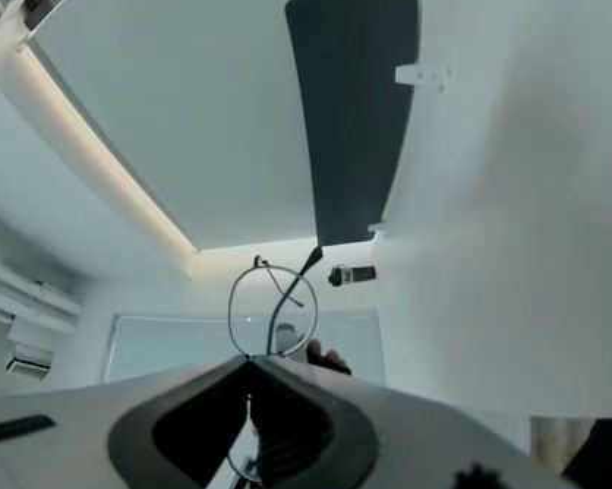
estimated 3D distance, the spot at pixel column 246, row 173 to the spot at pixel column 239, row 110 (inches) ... 9.7
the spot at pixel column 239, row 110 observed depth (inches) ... 21.8
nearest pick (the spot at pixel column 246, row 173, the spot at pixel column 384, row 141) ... spot at pixel column 384, row 141
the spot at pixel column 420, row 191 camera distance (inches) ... 20.3
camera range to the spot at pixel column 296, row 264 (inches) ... 45.8
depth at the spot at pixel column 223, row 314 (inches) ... 42.5
